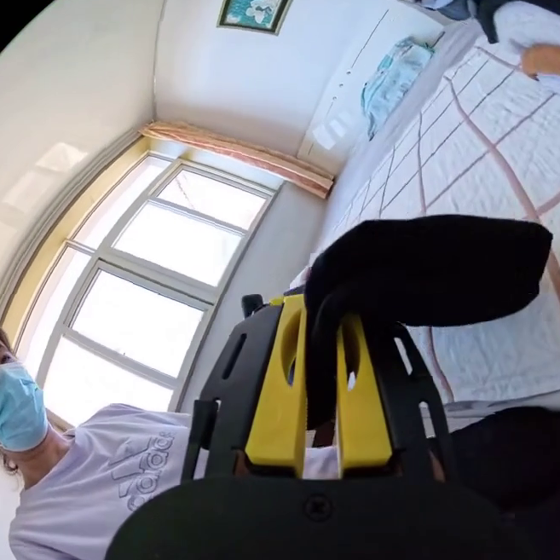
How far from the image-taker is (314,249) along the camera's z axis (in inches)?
84.57

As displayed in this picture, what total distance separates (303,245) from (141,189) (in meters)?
2.18

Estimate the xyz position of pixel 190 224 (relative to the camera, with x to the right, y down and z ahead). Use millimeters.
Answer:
(-971, -615, 2549)

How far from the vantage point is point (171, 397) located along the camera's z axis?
170.3 centimetres

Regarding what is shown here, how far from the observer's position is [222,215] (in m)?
2.68

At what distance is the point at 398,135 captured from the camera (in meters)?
1.04

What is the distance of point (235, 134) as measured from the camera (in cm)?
277.6

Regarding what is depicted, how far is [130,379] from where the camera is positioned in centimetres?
180.3

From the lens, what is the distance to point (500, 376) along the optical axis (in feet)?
0.67

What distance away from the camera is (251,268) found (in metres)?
2.23

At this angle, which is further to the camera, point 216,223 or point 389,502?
point 216,223

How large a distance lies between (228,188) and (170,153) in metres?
1.06

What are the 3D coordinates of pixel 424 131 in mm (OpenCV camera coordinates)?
(485, -575, 700)

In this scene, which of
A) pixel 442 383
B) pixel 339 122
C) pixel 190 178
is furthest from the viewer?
pixel 190 178

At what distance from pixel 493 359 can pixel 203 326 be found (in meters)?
2.01

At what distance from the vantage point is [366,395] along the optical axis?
0.215 ft

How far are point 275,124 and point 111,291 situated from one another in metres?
2.46

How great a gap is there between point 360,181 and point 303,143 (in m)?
1.54

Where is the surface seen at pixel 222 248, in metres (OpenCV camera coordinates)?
(-0.596, -0.331, 2.472)

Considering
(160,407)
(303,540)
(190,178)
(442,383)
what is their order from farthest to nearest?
(190,178)
(160,407)
(442,383)
(303,540)

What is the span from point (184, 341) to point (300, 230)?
154.0 centimetres

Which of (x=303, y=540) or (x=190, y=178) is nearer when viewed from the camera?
(x=303, y=540)

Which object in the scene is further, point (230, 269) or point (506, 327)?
point (230, 269)
